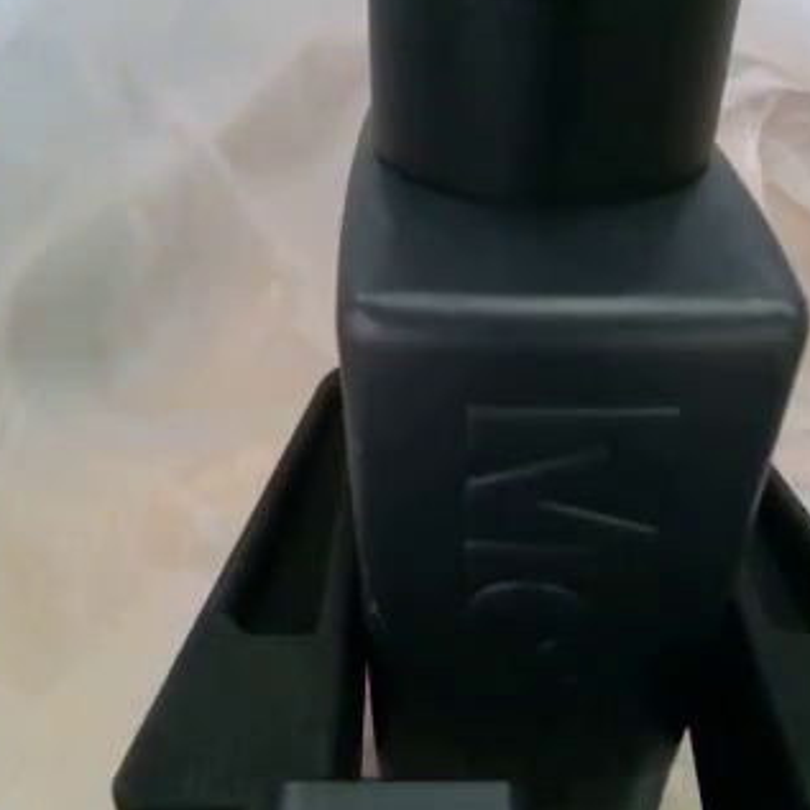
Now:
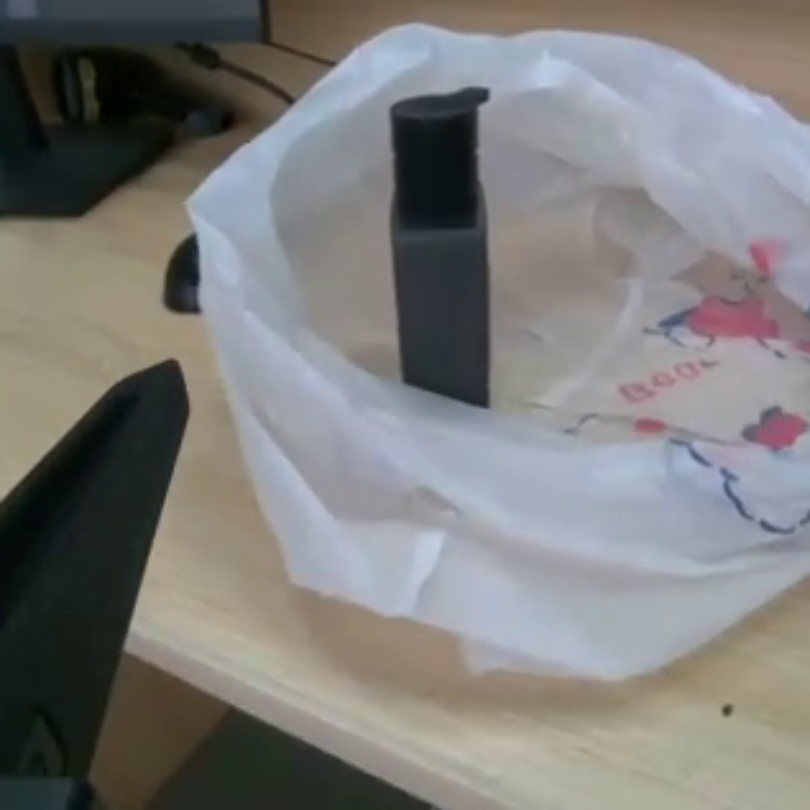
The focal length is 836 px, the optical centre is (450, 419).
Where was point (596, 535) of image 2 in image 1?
out of view
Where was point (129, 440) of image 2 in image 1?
on the gripper
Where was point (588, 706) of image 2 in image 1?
out of view
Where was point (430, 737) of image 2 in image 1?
out of view
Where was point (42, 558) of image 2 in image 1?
on the gripper
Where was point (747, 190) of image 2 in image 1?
out of view
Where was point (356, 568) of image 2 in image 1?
out of view
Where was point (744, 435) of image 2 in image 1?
out of view
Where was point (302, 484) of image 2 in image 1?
out of view
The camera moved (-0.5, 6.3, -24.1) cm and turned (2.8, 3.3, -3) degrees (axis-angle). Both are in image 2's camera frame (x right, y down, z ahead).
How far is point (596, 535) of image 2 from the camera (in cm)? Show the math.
In image 1: out of view, so can't triangulate
Estimated depth: about 27.1 cm
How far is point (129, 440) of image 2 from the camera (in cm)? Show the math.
In image 1: it moves with the camera, so can't triangulate
Estimated depth: about 10.3 cm
